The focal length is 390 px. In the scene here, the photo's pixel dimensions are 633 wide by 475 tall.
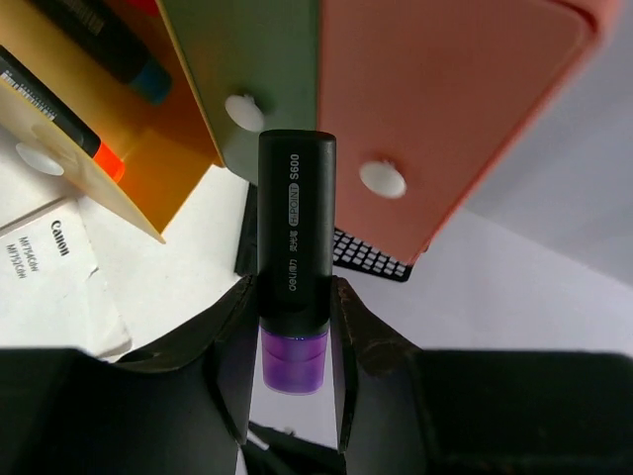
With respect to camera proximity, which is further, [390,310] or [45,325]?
[390,310]

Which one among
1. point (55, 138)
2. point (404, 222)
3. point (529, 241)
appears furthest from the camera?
point (529, 241)

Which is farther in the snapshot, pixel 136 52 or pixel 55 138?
pixel 136 52

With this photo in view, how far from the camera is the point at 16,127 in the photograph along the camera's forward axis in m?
0.175

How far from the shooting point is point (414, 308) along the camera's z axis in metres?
0.846

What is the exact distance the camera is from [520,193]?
697 millimetres

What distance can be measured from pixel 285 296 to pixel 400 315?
0.761 m

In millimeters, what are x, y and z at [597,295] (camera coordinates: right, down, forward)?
(608, 114, 808)

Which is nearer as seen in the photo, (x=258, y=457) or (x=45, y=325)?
(x=45, y=325)

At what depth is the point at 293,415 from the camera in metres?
0.827

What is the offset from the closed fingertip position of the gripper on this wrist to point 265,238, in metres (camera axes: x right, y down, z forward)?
(-0.009, -0.017, -0.024)

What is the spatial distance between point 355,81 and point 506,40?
5.3 centimetres

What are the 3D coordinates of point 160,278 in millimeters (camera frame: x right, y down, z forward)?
(-166, 42, 434)

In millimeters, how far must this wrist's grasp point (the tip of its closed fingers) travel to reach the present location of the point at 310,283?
24

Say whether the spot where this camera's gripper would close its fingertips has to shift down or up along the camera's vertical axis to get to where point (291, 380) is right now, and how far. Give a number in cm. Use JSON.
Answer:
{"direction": "down", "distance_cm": 3.2}

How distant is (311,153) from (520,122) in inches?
2.53

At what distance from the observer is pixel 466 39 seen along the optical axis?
0.337ft

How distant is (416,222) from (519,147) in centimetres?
49.5

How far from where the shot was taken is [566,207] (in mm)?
659

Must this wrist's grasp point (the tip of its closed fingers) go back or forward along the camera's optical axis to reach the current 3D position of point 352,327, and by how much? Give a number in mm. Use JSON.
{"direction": "back", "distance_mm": 57}

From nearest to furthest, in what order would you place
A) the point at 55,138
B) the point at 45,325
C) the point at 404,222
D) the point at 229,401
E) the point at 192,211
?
the point at 229,401 → the point at 55,138 → the point at 404,222 → the point at 45,325 → the point at 192,211

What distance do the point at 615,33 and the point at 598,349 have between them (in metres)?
0.665

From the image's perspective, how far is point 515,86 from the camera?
0.352ft

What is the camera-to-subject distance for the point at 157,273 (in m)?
0.424

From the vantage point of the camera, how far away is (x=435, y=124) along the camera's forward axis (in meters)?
0.136

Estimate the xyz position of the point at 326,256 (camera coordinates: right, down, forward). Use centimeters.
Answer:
(0.6, 0.5, 12.7)

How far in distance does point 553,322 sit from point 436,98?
85.9cm
